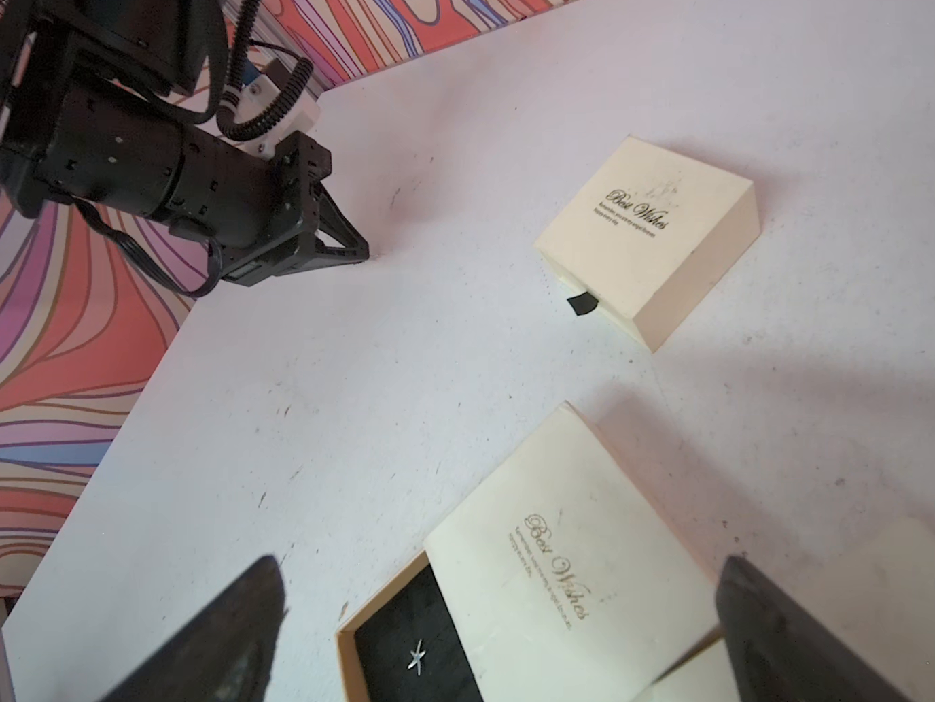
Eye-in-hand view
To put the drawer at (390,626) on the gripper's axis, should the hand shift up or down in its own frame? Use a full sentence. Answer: To aim directly at the drawer at (390,626), the end effector must shift, in its own frame, down.
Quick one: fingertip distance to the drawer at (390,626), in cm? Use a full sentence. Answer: The drawer at (390,626) lies roughly 16.3 centimeters from the fingertips.
